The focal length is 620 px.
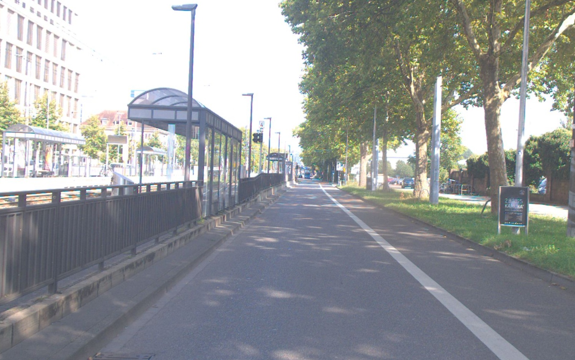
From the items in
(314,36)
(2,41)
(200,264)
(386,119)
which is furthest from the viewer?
(2,41)

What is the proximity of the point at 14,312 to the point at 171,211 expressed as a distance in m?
6.04

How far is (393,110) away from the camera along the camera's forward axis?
165 ft

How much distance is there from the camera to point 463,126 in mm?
49923

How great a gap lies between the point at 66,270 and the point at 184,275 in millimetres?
3020

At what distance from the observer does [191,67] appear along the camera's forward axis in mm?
13695

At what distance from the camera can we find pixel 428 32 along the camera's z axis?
27.1m

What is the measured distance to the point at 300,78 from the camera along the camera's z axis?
53968 millimetres

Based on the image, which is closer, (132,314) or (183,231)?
(132,314)

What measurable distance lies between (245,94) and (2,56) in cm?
5498

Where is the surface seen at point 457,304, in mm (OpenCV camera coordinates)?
(2036, 1421, 7409)

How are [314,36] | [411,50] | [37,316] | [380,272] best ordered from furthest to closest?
[411,50], [314,36], [380,272], [37,316]

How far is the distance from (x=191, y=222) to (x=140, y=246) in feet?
11.3

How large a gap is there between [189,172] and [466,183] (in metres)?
44.4

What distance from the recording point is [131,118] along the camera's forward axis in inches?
581

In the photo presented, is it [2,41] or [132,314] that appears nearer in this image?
[132,314]

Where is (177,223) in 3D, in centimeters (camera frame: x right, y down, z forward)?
(-205, 77, 1171)

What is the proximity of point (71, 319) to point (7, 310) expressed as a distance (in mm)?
812

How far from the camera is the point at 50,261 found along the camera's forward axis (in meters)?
5.97

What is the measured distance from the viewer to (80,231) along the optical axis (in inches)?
266

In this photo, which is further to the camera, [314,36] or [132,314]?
[314,36]

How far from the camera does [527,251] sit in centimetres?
1117

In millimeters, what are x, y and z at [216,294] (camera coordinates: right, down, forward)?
(-889, 1377, 7934)
